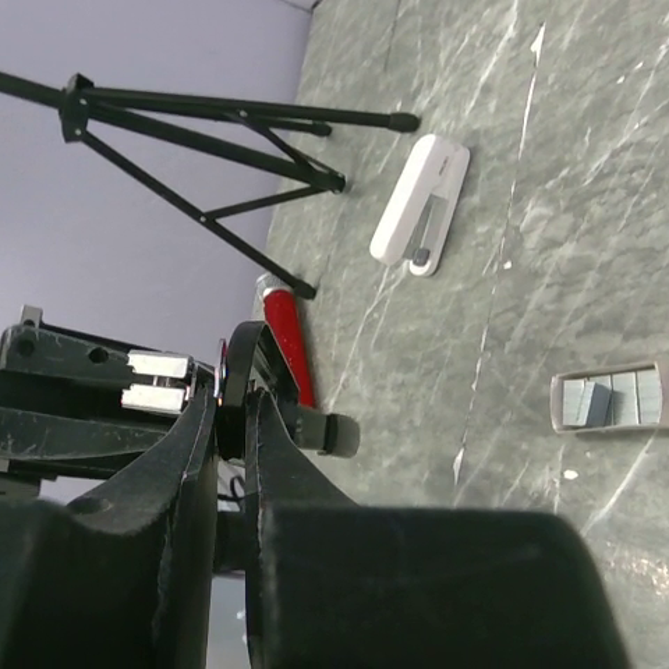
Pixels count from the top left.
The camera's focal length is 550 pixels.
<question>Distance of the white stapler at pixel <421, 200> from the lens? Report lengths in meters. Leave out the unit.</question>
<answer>0.420</answer>
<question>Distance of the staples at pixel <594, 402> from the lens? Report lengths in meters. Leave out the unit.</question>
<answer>0.273</answer>
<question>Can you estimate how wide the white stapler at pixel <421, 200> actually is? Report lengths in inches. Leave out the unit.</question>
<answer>2.0</answer>
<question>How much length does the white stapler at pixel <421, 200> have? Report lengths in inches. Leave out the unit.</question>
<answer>3.8</answer>
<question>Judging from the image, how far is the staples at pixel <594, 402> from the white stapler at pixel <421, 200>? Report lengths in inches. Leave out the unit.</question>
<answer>8.1</answer>
